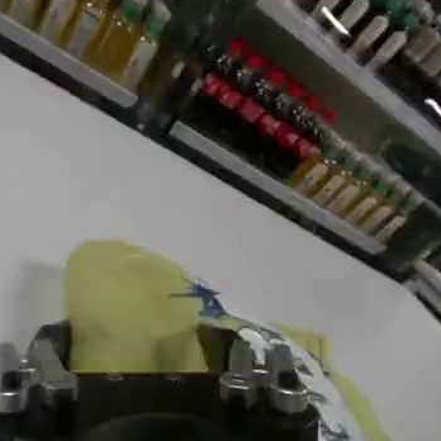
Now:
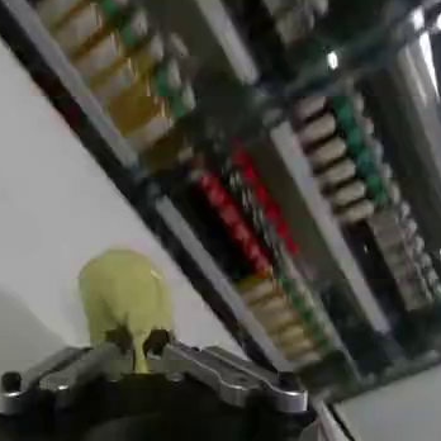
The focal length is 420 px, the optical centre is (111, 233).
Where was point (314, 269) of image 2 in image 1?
[367, 132]
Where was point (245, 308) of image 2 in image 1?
[303, 199]
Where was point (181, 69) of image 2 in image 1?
out of view
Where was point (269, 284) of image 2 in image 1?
[321, 166]
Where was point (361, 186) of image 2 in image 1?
[382, 20]
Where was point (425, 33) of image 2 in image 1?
out of view
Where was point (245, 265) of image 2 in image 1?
[288, 157]
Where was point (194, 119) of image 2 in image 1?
[178, 32]
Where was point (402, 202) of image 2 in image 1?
[438, 15]
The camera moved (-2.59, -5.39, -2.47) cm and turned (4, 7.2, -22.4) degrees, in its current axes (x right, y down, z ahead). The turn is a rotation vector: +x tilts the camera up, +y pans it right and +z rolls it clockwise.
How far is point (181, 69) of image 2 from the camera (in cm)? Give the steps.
In image 1: out of view, so can't triangulate
Estimated depth ≈ 128.2 cm
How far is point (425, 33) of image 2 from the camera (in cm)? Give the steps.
In image 1: out of view, so can't triangulate
Estimated depth ≈ 87.0 cm
